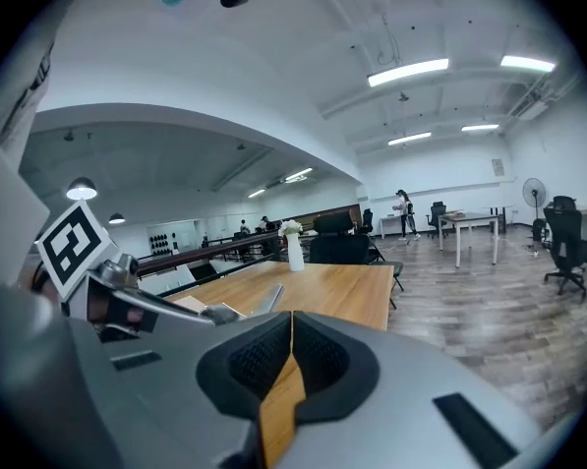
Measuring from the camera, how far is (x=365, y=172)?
4.936 metres

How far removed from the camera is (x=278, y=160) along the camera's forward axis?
15.696 feet

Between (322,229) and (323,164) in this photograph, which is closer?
(322,229)

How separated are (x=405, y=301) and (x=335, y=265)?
1.269 m

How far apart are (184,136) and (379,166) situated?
587.0 centimetres

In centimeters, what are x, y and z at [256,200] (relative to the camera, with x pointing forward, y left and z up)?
(632.6, 163.8, 151.7)

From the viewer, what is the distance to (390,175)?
14.680 feet

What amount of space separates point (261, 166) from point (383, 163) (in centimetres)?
435.2

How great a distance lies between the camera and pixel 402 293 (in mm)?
1540

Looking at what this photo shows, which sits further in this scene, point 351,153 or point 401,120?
point 351,153

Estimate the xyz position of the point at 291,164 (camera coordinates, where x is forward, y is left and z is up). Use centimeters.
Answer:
(524.9, 6.9, 260.7)

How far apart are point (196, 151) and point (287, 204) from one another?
384.1cm

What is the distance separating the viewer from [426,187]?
3.847m

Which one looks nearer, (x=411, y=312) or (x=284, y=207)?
(x=411, y=312)

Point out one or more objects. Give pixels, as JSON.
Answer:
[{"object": "standing fan", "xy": [533, 190]}]

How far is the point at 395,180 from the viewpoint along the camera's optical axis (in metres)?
4.420

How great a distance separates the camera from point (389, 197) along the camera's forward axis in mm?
4640

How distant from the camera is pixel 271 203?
6.283m
